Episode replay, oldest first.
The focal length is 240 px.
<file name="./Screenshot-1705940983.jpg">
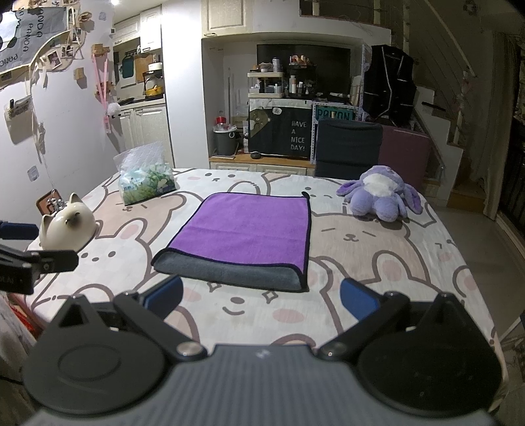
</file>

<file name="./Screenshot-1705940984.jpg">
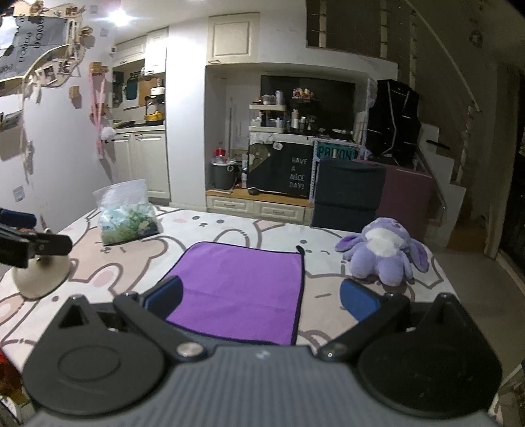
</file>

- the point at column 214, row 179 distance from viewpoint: 2.45 meters.
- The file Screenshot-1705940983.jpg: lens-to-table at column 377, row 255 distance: 0.49 meters.
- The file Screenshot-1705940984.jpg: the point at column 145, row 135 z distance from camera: 2.31 meters.
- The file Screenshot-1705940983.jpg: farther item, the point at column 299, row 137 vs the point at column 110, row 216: The point at column 299, row 137.
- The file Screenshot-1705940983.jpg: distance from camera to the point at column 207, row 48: 1.89 meters.
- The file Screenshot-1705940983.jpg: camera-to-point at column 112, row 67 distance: 0.98 meters.
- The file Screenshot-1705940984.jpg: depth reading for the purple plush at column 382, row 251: 0.51 meters.
